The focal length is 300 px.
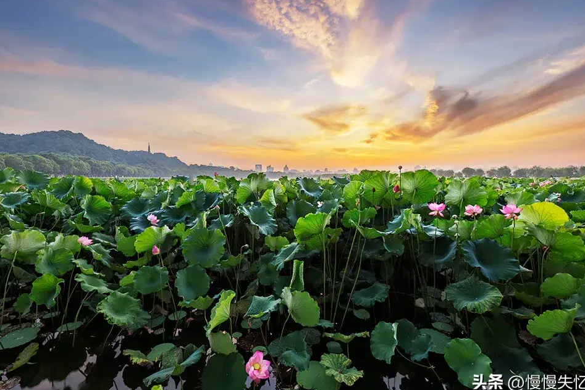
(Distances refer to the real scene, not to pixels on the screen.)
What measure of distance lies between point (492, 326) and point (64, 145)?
7550 cm

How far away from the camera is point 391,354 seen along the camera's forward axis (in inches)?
48.2

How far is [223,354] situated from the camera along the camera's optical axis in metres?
1.22

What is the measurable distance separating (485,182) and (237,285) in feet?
11.8

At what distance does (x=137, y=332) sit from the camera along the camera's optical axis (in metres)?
1.75

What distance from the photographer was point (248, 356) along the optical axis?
1.56 m

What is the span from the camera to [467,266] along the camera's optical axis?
67.7 inches

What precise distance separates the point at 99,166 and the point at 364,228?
73.3 meters

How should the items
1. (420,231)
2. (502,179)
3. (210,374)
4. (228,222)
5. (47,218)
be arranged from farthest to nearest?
(502,179) → (47,218) → (228,222) → (420,231) → (210,374)

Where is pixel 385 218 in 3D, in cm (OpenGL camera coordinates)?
(69, -17, -225)

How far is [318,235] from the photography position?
1.58 meters

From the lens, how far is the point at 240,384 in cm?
118

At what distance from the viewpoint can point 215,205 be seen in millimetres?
2275

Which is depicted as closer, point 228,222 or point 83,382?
point 83,382

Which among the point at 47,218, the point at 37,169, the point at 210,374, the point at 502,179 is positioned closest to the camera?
the point at 210,374

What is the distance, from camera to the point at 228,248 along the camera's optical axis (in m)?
2.18

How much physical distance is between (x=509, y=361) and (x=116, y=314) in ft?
5.72

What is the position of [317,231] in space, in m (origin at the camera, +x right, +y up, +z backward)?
(0.13, -0.19, -1.53)

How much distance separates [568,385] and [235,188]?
2251mm

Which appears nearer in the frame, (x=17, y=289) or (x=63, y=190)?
(x=17, y=289)

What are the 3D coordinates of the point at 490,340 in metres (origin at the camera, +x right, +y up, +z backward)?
(0.90, -0.67, -1.40)

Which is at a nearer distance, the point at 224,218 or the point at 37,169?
the point at 224,218

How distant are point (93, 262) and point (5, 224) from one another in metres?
1.04
